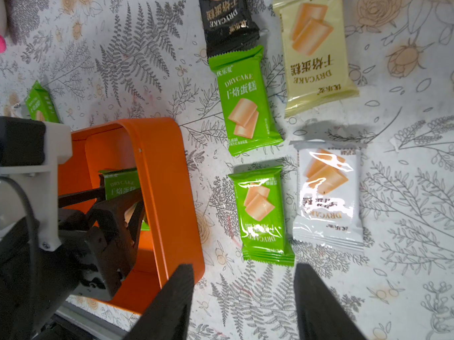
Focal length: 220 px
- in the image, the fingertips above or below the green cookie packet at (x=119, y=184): below
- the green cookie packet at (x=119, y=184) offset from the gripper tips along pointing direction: 14.7 cm
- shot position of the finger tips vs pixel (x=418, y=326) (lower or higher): higher
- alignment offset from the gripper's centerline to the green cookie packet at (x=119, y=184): 14.3 cm left; 6.0 cm down
